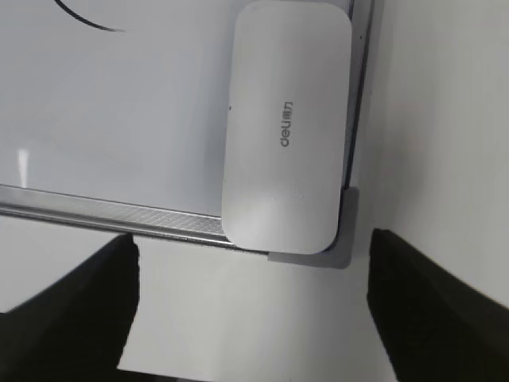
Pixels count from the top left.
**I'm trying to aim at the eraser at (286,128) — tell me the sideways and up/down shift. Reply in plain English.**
Move 2.2 cm to the right and 0.6 cm up to align with the eraser at (286,128).

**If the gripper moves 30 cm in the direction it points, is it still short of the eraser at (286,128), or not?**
no

